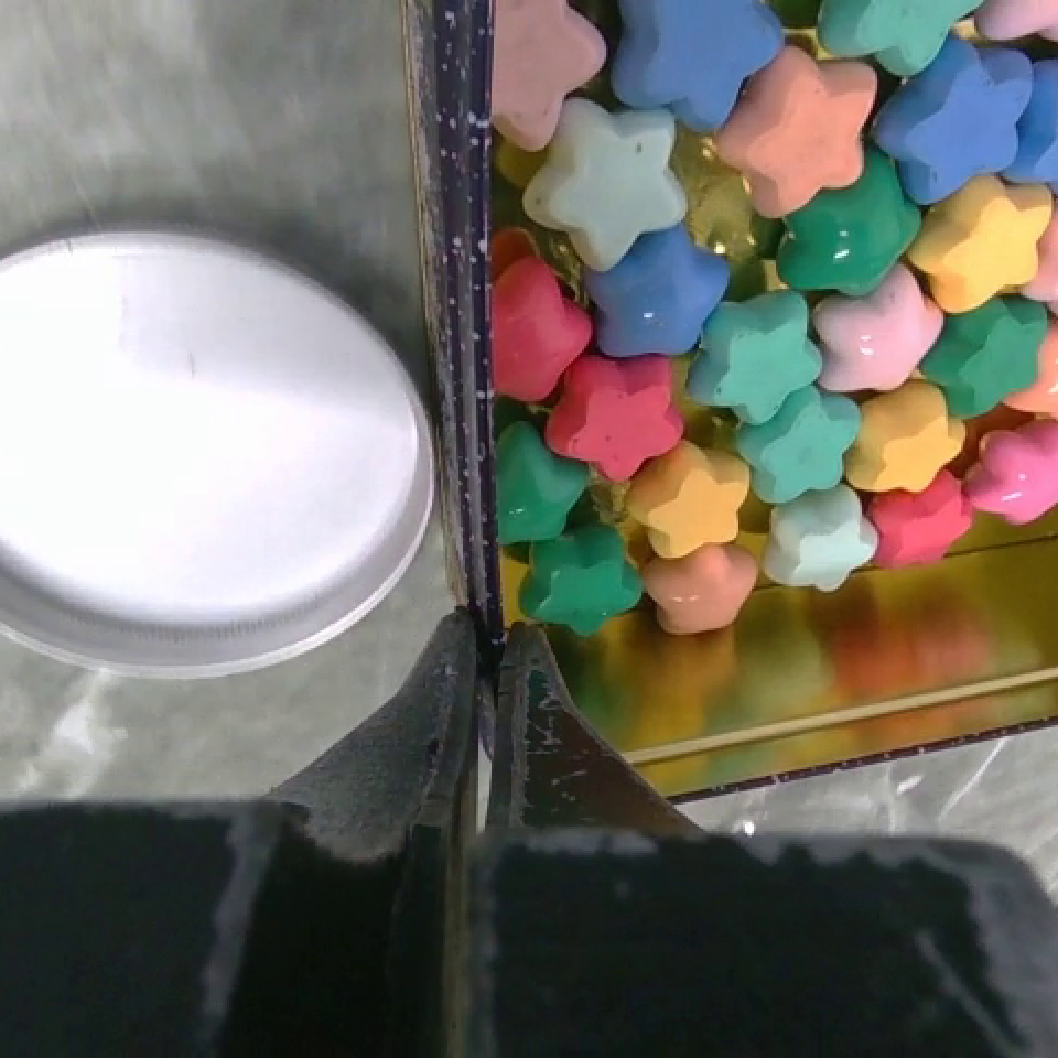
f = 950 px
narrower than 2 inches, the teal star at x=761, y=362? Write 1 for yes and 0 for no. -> 1
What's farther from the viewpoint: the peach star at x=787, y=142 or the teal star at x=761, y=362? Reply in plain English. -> The teal star is deeper.
